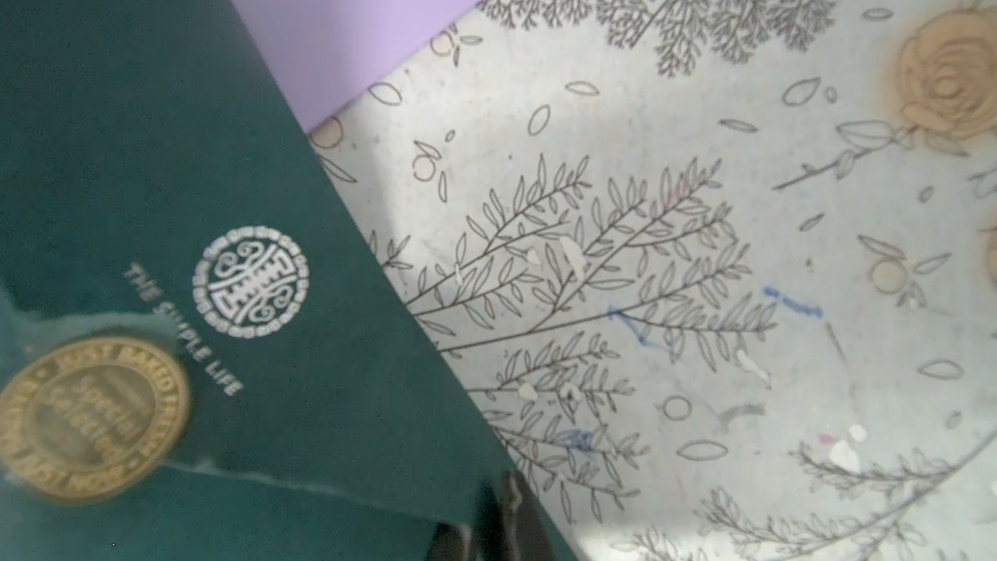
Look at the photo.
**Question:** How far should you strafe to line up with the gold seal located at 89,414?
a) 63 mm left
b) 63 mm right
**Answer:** a)

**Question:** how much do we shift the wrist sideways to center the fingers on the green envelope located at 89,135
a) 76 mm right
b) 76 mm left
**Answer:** b)

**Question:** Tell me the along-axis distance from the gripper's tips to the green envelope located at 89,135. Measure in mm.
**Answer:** 18 mm

